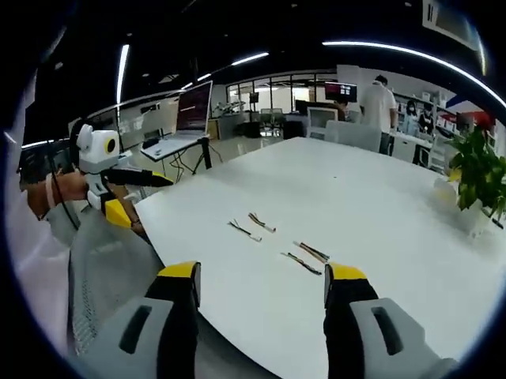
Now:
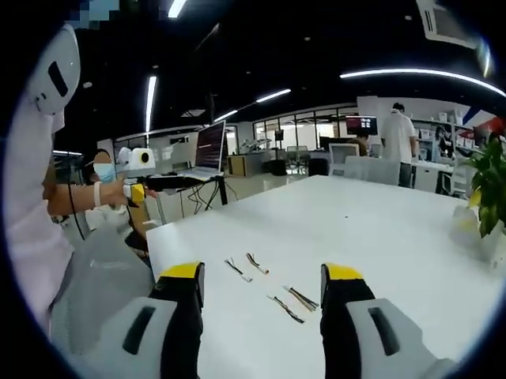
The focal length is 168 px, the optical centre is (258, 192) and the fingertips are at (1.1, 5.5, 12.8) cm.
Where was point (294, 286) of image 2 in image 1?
[304, 241]
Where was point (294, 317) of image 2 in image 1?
[311, 270]
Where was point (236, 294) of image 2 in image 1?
[244, 254]
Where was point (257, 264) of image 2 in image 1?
[262, 223]
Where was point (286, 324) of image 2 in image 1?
[301, 278]
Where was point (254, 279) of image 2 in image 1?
[262, 238]
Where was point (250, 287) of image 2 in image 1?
[259, 246]
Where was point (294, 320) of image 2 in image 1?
[311, 272]
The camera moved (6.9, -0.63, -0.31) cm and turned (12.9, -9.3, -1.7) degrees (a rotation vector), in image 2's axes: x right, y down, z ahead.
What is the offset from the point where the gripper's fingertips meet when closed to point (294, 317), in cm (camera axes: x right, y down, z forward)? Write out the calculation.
In image 1: (311, 270)
Lens distortion: large, but it mostly cancels out here
Corrected for the turn = (311, 270) rotated by (-12.9, 9.3, 1.7) degrees = (351, 333)
Disparity in x = 351 - 294 = 57 px
Pixels from centre = 351 - 258 = 93 px
Depth = (focal length × move right - pixels from centre × move ahead) / disparity = (168 × 6.9 - 93 × (-0.31)) / 57 = (1159.2 - (-28.83)) / 57 = 1188.03 / 57 = 20.8 cm
Right of the camera ≈ 5.7 cm
Down from the camera ≈ 20.0 cm
From the fingertips = (right, down, depth) - fingertips = (5.7, 20.0, 20.8) - (1.1, 5.5, 12.8) = (4.6, 14.5, 8.0) cm
Is that point where the fingertips would close? no
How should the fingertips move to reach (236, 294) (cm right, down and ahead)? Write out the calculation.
In image 1: (244, 254)
Lens distortion: too large to triangulate
Depth ≈ 27.3 cm
Right of the camera ≈ -4.3 cm
Down from the camera ≈ 19.4 cm
From the fingertips = (right, down, depth) - fingertips = (-4.3, 19.4, 27.3) - (1.1, 5.5, 12.8) = (-5.4, 13.9, 14.5) cm
Is that point where the fingertips would close? no
